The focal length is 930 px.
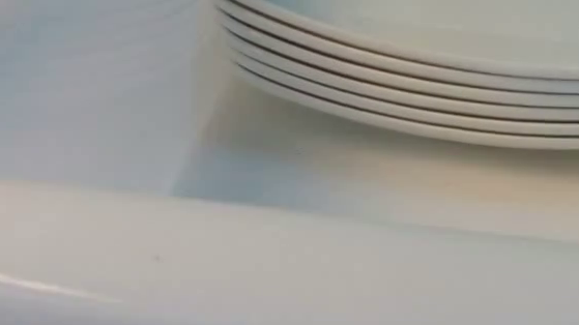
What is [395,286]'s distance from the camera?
0.478 feet

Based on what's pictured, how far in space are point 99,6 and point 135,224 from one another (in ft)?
0.60

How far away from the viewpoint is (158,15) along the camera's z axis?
0.38m

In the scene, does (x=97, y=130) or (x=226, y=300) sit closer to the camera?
(x=226, y=300)

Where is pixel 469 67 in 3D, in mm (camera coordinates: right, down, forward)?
(72, -38, 367)

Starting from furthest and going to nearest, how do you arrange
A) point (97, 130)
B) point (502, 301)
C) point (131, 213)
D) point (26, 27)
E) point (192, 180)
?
1. point (192, 180)
2. point (97, 130)
3. point (26, 27)
4. point (131, 213)
5. point (502, 301)

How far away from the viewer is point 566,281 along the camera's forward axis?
14.3cm

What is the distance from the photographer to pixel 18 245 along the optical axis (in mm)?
158

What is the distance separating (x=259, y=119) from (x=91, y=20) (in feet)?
0.42

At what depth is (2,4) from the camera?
0.894ft

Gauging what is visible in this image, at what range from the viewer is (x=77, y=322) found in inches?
5.94

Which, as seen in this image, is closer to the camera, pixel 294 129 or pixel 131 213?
pixel 131 213

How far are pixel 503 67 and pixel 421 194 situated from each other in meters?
0.07

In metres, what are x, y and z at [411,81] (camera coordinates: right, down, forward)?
(0.049, -0.033, 0.376)

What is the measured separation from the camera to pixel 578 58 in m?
0.40

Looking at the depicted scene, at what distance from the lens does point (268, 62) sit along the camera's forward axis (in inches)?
15.62

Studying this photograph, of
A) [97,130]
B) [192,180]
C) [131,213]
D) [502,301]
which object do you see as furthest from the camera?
[192,180]

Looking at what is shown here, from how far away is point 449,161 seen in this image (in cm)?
40.8

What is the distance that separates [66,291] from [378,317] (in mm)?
48

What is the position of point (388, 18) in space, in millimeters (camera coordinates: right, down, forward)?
(46, -68, 434)

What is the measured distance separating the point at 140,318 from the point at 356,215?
236 mm

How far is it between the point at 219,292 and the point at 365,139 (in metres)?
0.28

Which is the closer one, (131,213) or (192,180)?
(131,213)
